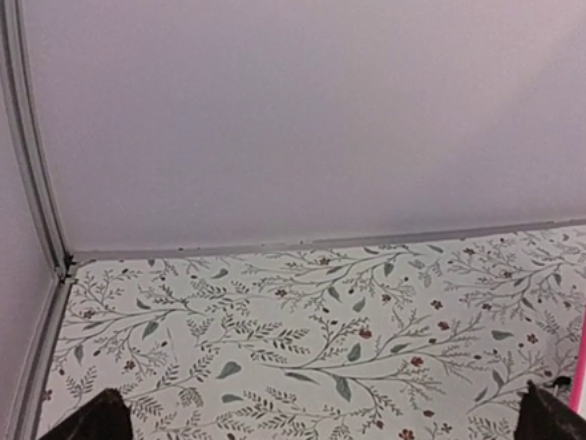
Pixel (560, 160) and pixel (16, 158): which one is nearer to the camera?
pixel (16, 158)

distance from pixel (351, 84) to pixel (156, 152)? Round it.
11 inches

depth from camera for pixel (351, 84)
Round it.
23 inches

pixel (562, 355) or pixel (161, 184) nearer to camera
pixel (562, 355)

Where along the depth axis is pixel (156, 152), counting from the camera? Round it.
24 inches

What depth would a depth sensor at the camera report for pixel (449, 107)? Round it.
24 inches

